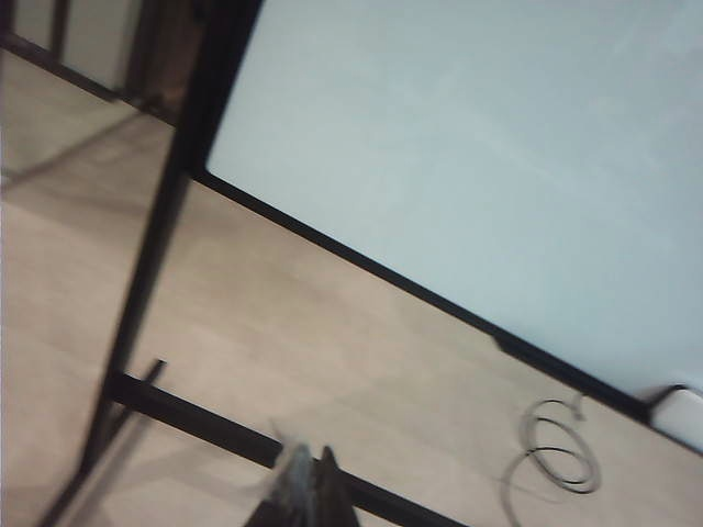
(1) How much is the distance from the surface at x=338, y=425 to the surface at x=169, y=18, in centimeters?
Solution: About 180 cm apart.
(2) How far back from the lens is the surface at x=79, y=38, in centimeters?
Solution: It's 199 cm away.
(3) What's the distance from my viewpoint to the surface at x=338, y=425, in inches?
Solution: About 50 in from the camera.
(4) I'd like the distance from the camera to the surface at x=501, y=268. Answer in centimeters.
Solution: It's about 55 cm away.
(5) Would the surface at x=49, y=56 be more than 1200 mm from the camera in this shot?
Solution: Yes
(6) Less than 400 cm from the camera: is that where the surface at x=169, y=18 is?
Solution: Yes
